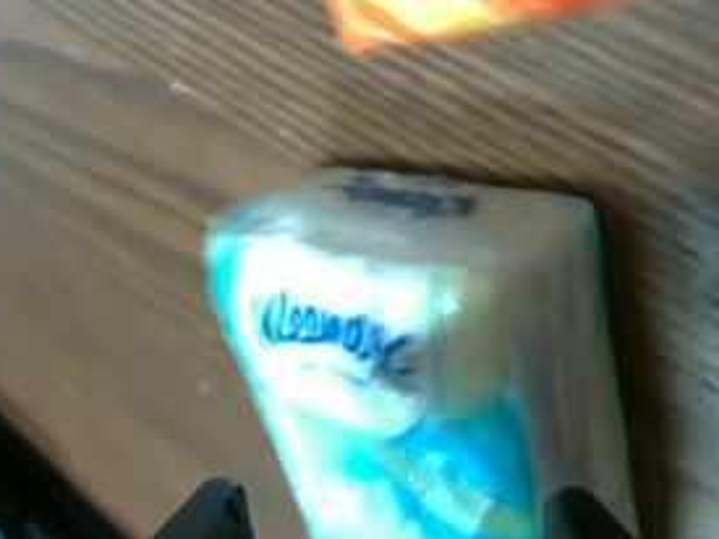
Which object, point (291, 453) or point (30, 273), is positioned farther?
point (30, 273)

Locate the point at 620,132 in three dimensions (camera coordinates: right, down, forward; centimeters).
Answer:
(3.2, -1.7, 9.9)

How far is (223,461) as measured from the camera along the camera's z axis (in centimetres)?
22.4

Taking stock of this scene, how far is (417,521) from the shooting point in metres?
0.114

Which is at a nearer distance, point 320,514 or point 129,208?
point 320,514

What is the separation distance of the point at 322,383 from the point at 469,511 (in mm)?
25

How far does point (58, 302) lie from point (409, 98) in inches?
6.26

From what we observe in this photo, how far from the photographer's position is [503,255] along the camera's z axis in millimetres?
98

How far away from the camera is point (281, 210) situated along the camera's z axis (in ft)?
0.399

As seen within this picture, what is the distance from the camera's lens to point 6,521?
32.0 centimetres

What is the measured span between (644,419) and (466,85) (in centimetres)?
5.4

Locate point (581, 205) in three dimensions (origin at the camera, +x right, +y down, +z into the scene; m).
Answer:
(0.029, -0.008, 0.106)

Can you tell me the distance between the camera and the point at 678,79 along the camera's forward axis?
0.299 ft

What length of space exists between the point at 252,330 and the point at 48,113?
0.343 feet

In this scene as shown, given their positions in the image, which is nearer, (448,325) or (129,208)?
(448,325)

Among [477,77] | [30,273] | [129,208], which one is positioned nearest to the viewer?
[477,77]

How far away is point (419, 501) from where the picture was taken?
11.2cm

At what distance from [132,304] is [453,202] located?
4.86 inches

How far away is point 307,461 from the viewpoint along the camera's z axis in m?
0.125

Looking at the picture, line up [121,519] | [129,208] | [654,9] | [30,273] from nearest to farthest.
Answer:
[654,9]
[129,208]
[30,273]
[121,519]

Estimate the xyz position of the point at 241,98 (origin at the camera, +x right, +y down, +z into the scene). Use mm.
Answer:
(-20, -29, 146)

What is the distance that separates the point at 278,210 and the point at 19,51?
0.102 m

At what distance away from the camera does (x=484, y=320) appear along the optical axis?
96mm
